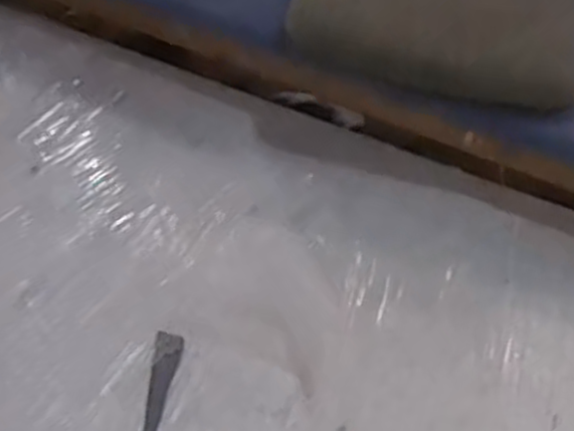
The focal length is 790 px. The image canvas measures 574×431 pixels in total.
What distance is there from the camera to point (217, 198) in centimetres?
113.3

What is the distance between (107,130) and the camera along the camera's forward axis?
1.223m

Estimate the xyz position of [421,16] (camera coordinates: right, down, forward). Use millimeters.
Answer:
(212, -311, 1223)

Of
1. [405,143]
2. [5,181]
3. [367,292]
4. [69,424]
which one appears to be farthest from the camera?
[405,143]

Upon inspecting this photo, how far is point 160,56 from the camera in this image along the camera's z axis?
138.4 cm

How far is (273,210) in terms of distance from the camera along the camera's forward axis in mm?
1107

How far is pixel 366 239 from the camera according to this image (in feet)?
3.550

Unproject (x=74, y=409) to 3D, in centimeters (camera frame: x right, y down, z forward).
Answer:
(-23.3, 21.6, 90.3)

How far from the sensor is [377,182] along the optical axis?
1.180 metres

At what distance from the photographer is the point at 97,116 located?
124.1 cm

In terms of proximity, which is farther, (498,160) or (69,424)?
(498,160)

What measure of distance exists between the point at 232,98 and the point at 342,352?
53.7cm

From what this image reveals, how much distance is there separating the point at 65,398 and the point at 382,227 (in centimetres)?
46.8

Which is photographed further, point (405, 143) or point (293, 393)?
point (405, 143)

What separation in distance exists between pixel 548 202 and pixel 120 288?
2.130 ft

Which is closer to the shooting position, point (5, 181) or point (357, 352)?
point (357, 352)

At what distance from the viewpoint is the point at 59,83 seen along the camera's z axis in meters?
1.274

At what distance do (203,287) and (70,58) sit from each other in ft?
1.717

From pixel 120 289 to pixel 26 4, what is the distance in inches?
25.98

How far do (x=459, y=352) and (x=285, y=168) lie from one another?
38.8cm

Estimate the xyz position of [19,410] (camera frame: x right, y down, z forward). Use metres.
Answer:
(-0.291, 0.216, 0.902)

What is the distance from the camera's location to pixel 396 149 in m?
1.264

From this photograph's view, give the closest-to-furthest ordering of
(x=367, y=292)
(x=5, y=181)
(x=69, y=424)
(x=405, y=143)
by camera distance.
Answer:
1. (x=69, y=424)
2. (x=367, y=292)
3. (x=5, y=181)
4. (x=405, y=143)
